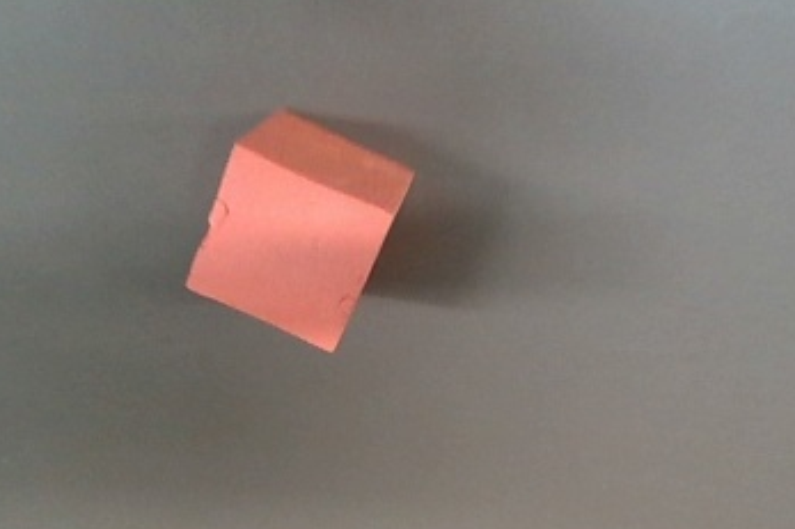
What gripper opening do I need for the orange block located at (305,204), in millimetres? Reply in plain English.
Close to 59 mm.

